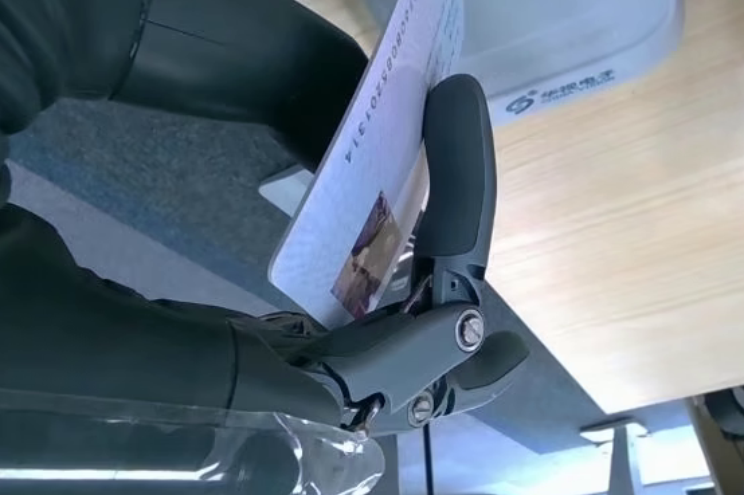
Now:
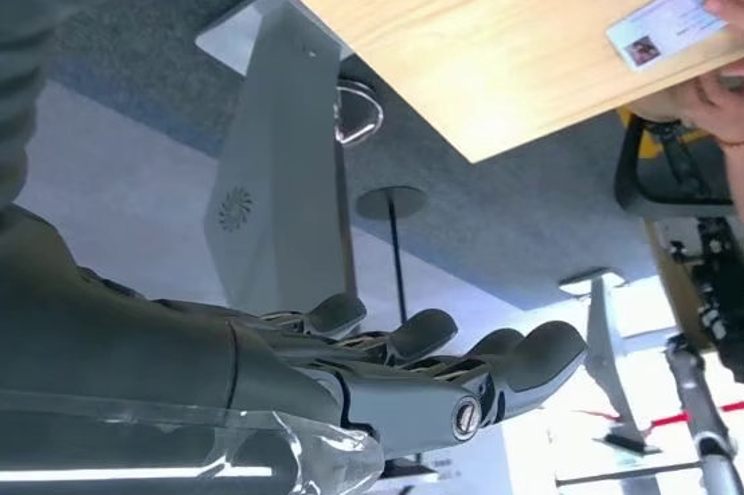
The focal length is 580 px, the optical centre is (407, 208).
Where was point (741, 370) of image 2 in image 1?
out of view
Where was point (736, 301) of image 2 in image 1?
out of view
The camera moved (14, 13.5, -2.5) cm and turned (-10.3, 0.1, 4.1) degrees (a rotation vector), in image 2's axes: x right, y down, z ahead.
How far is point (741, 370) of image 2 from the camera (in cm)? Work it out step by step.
In image 1: out of view, so can't triangulate
Estimated depth ≈ 156.9 cm
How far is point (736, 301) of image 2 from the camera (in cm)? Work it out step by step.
In image 1: out of view, so can't triangulate
Estimated depth ≈ 170.2 cm
